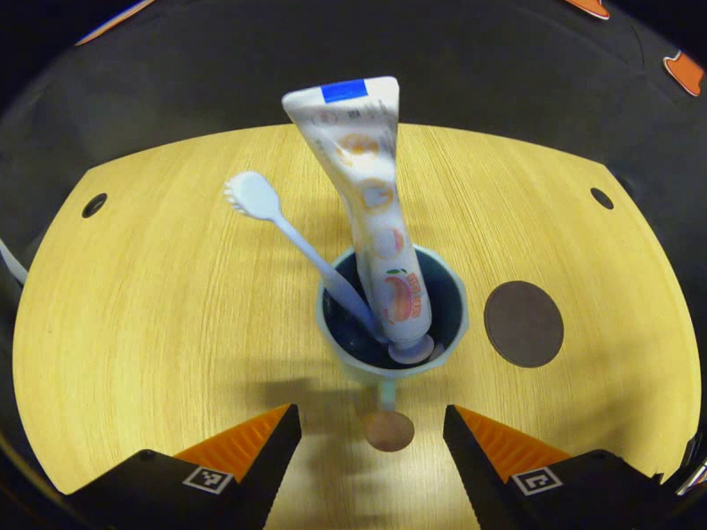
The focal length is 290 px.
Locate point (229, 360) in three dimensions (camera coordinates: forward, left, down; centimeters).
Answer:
(22.6, 11.3, 9.5)

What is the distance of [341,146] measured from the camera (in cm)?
10.3

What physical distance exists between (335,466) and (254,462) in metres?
0.14

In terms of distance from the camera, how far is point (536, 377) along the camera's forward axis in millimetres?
215

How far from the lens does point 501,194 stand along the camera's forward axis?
33.7 cm

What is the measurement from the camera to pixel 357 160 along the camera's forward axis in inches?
4.07

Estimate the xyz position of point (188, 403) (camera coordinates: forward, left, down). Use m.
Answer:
(0.201, 0.157, 0.139)

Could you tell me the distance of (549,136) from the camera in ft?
1.20

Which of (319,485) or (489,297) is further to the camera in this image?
(489,297)

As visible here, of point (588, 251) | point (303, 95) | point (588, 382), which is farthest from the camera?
point (588, 251)

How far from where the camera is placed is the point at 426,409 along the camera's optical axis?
0.21 metres

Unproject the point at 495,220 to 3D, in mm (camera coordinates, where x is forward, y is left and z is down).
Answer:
(312, -171, -64)

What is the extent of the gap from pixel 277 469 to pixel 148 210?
0.39 m

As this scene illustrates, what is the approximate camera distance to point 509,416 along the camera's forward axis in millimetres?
197

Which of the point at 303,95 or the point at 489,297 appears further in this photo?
the point at 489,297

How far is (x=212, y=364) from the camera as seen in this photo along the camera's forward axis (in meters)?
0.22

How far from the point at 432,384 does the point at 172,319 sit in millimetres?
260

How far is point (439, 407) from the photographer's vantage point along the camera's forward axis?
0.21m

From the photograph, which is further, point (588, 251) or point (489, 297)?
point (588, 251)

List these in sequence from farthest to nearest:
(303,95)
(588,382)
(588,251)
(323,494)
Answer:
(588,251) → (588,382) → (323,494) → (303,95)

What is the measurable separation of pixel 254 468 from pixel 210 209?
322mm

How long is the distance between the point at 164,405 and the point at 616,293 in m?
0.56

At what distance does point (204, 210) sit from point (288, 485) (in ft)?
1.14
